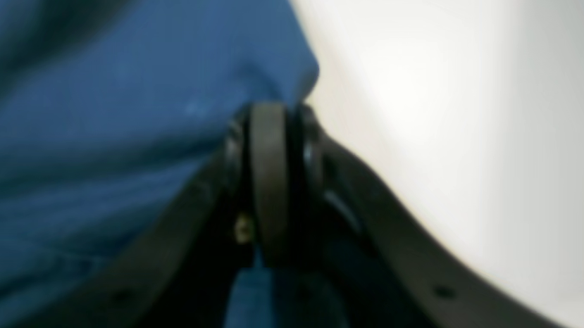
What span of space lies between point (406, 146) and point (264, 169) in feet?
0.250

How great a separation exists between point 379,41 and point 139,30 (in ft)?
0.316

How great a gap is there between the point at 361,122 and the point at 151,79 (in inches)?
3.24

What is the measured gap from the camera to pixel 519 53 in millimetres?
164

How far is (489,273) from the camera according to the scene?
0.477 feet

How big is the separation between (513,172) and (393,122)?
0.170 ft

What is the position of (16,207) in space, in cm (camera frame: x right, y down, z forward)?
(-9.5, 1.5, 13.2)

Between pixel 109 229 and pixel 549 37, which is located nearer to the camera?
pixel 109 229

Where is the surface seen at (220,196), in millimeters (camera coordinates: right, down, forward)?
(-16, 7, 84)

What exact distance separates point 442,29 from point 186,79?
108 mm

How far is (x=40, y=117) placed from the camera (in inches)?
5.40

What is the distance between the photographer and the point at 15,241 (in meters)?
0.130

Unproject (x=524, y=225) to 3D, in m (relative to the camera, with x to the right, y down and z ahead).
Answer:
(0.090, 0.024, 0.150)

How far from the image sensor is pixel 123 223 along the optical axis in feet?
0.436

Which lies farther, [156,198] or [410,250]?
[156,198]

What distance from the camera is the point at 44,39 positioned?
144 millimetres

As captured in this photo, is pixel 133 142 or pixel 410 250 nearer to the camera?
pixel 410 250

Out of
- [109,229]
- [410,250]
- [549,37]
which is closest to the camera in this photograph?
[410,250]

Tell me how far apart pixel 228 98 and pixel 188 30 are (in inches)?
1.34

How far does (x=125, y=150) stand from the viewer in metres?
0.136

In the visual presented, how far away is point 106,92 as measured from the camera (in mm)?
141

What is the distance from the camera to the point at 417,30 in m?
0.163

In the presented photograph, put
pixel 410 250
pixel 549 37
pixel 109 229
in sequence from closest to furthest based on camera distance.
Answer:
pixel 410 250 < pixel 109 229 < pixel 549 37
